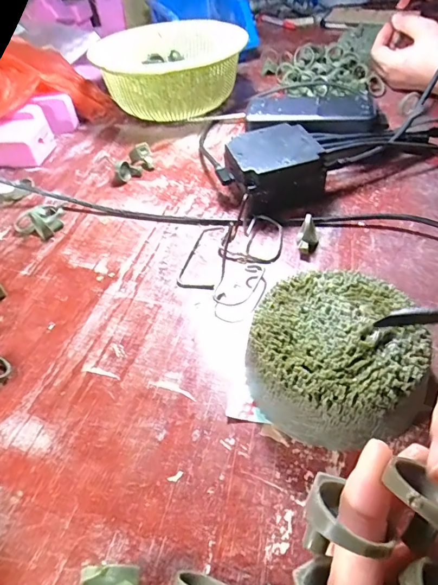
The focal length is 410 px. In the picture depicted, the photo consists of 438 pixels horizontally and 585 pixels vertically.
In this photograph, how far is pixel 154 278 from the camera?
346 mm

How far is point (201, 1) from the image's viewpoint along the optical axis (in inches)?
28.01

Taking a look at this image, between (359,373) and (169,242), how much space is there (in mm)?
218

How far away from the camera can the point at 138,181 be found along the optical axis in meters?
0.451

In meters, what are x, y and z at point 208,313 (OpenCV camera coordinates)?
(-0.008, 0.016, 0.312)

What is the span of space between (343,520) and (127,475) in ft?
0.493

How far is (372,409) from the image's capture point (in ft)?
0.692

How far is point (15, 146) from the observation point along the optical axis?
1.579 ft

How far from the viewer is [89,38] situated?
0.631 metres

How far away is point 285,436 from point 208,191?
0.887 ft

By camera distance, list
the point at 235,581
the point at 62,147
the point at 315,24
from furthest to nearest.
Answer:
1. the point at 315,24
2. the point at 62,147
3. the point at 235,581

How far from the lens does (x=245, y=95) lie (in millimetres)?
592

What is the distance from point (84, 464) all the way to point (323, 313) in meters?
0.168

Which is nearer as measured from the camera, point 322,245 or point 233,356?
point 233,356

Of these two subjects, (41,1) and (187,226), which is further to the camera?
(41,1)

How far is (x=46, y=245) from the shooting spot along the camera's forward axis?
392mm

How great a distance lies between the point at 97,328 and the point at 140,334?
36 millimetres

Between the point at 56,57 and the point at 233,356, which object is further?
the point at 56,57

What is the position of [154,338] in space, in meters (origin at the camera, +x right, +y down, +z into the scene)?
(-0.048, 0.034, 0.303)

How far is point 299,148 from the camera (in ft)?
1.223

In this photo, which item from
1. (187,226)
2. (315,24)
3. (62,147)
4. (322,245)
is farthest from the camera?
(315,24)

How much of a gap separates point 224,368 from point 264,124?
0.264 m

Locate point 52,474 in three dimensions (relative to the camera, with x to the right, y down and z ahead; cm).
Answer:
(-9.8, 10.7, 24.1)
